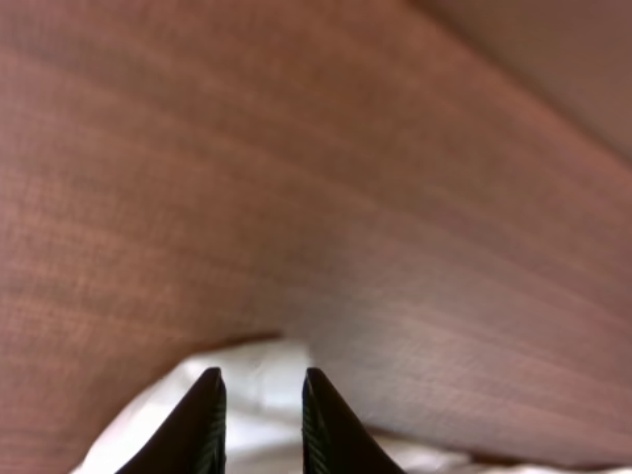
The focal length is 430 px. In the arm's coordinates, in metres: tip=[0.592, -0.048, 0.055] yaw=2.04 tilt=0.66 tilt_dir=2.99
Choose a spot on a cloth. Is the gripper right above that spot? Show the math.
Cloth: pixel (262, 366)
Spot straight below the gripper: (191, 342)
Offset right in the picture ≈ 0.028 m
Offset up in the picture ≈ -0.011 m
Picture right, in the arm's axes = (cos(yaw), sin(yaw)) = (cos(2.04), sin(2.04)) = (-0.452, 0.892)
Picture up, in the arm's axes = (-sin(yaw), cos(yaw)) = (-0.892, -0.452)
Move = offset right × picture right + offset up × picture up = 0.028 × (-0.452, 0.892) + (-0.011) × (-0.892, -0.452) = (-0.003, 0.030) m
Goal = tip + move = (0.592, -0.048) + (-0.003, 0.030) = (0.589, -0.018) m
Length of the move = √((-0.003)² + 0.030²) = 0.030 m
Lined up (within 0.02 m)? 0.030 ≥ 0.02, so no
